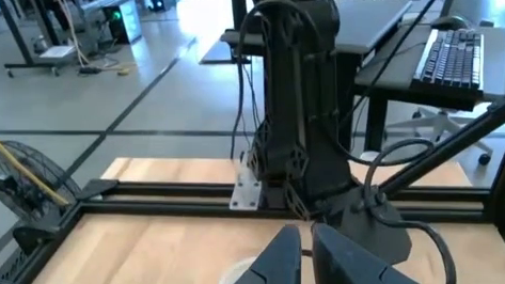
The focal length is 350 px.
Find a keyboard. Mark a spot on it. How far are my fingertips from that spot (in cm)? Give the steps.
Where the fingertips would meet: pixel (303, 234), depth ≈ 11.0 cm
Keyboard: pixel (450, 69), depth ≈ 85.6 cm
Forward = object depth - fingertip depth = 85.6 - 11.0 = 74.6 cm
Right of the fingertips ≈ 43.6 cm
Down from the fingertips ≈ -27.9 cm
Distance = √(forward² + right² + down²) = √(74.6² + 43.6² + (-27.9)²) = 90.8 cm
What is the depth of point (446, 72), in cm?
85.0
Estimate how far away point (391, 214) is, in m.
0.32
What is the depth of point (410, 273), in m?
0.50
